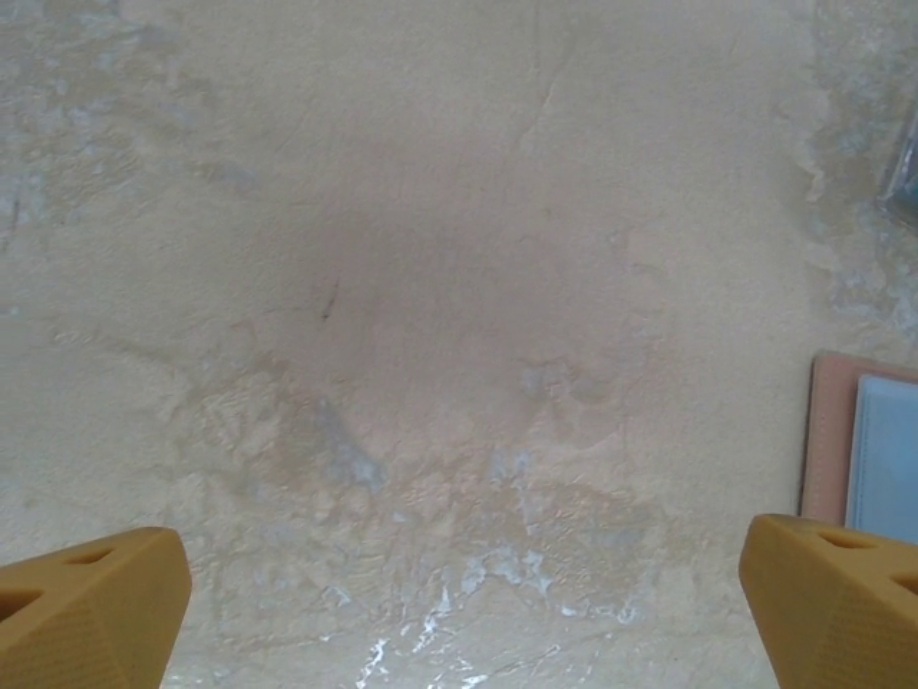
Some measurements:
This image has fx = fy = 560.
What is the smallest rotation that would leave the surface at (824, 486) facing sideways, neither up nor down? 89°.
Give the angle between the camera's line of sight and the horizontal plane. 78°.
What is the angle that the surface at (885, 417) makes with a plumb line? 75°.
